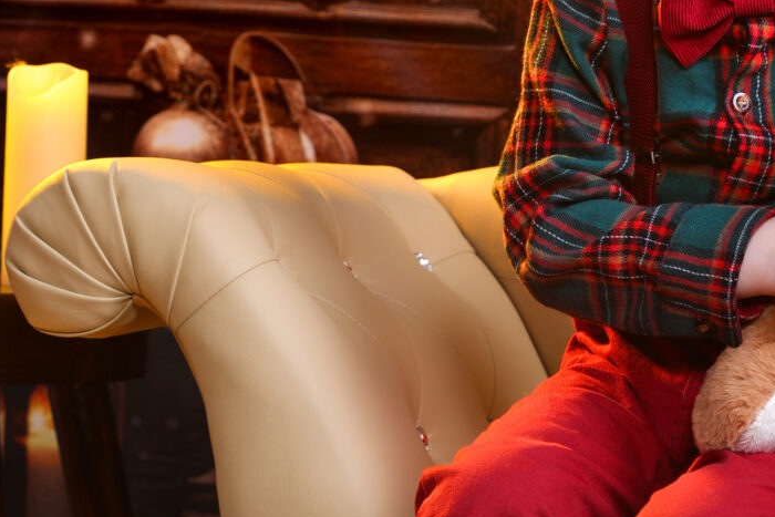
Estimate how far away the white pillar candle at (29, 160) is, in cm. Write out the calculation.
Opposite edges: (15, 63), (7, 289)
Actual span ~ 20.7 cm
Span in pixels = sqrt((15 - 7)**2 + (289 - 63)**2) = 226 px
Focal length ~ 1750 px
Distance from the camera = focal length * actual span / span in pixels = 1750 * 20.7 / 226 = 160.3 cm
